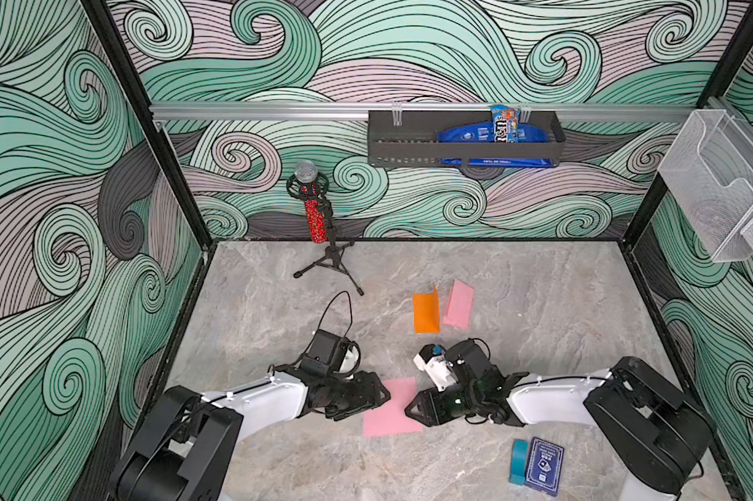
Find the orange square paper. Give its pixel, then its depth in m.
(426, 310), 1.077 m
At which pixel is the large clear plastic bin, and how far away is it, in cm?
(715, 179), 79.8 cm
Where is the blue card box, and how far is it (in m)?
(546, 458), 0.840 m
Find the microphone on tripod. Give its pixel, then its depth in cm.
(308, 185), 100.9 cm
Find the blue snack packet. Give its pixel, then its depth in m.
(503, 126), 0.919 m
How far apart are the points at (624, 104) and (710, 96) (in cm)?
16.0
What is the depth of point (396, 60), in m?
0.90
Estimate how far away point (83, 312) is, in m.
0.80
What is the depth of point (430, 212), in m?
1.22
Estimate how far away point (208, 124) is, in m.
1.02
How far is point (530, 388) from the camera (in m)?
0.65
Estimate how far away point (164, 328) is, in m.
1.07
